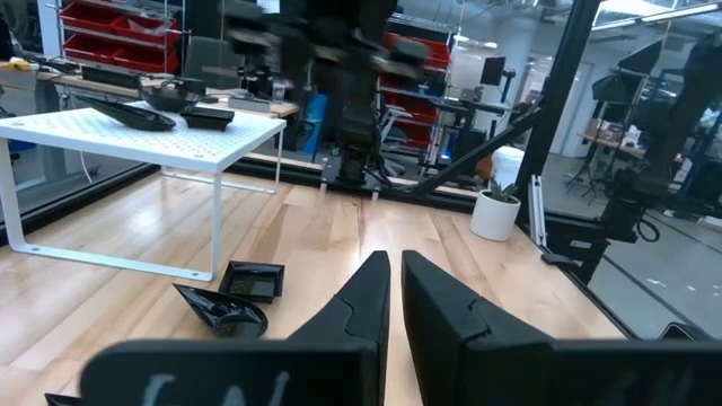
[request] The spot at pixel (185, 97) or the spot at pixel (480, 72), farther from camera? Format: JSON
[reply] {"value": "spot at pixel (480, 72)"}
[request] For the log: distance between the spot at pixel (665, 290) and the spot at pixel (480, 72), in feet? Format: JSON
[reply] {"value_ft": 7.3}
[request] the depth at the spot at pixel (665, 290), in feet? Format: JSON
[reply] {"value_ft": 7.3}
